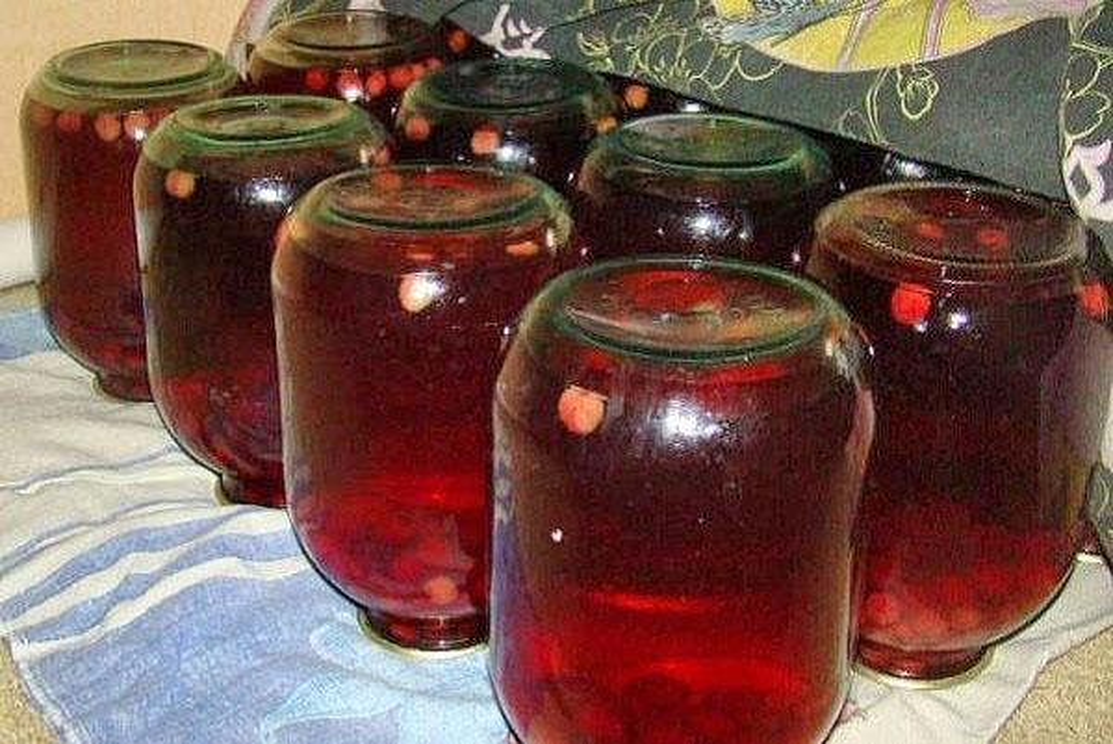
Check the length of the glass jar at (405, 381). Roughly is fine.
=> 0.2 metres
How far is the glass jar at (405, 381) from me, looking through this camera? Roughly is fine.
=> 1.2 metres
